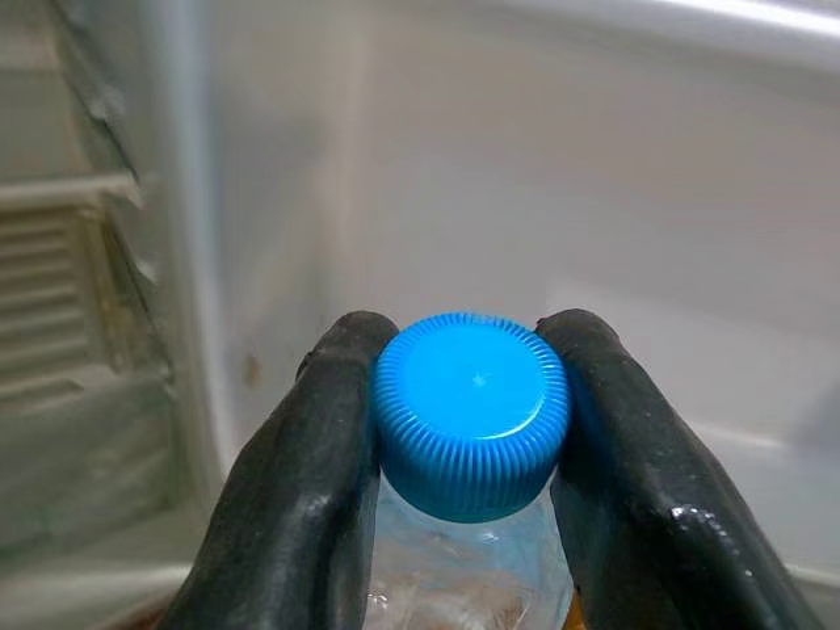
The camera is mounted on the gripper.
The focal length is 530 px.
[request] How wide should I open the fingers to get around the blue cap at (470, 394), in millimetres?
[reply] 26 mm
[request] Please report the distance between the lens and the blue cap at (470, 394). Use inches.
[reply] 2.9 in
